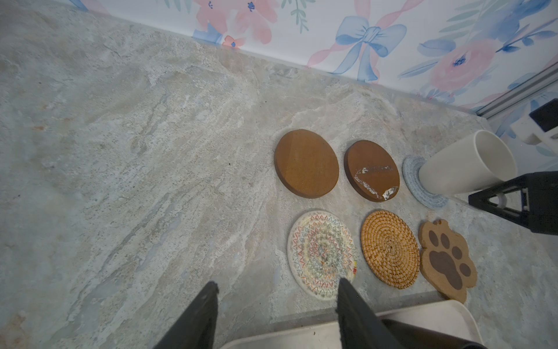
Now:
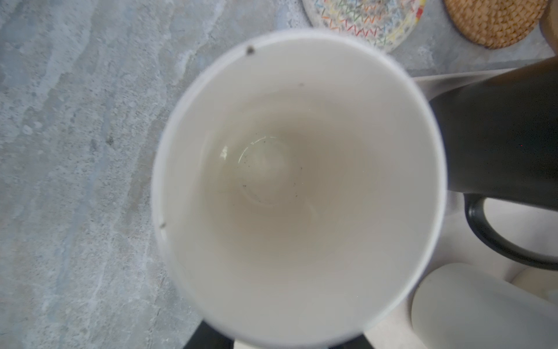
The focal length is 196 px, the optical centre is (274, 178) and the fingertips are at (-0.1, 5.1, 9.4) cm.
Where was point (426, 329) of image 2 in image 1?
out of view
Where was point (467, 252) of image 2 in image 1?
out of view
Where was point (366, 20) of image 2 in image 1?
[326, 277]
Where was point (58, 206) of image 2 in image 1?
out of view
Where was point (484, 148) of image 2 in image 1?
out of view
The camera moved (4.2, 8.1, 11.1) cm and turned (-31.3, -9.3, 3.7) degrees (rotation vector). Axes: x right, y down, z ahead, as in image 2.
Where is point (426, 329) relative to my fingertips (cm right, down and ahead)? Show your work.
Match in image 1: out of view, so can't triangulate
Depth by eye ≈ 16.7 cm
Right of the camera ≈ 13.1 cm
Down from the camera ≈ 12.0 cm
Offset = (right, down, depth) - fingertips = (13.1, 12.0, 16.7) - (-0.1, 5.1, 9.4) = (13.2, 6.9, 7.3) cm
If I closed now, would that point be between the fingertips? no
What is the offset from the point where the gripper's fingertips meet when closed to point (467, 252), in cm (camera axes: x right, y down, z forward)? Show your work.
Match in image 1: out of view, so can't triangulate
Depth by eye ≈ 19.0 cm
Right of the camera ≈ 18.8 cm
Down from the camera ≈ 6.7 cm
Offset = (right, down, depth) - fingertips = (18.8, 6.7, 19.0) - (-0.1, 5.1, 9.4) = (18.9, 1.6, 9.6) cm
If I closed now, would that point be between the fingertips? no
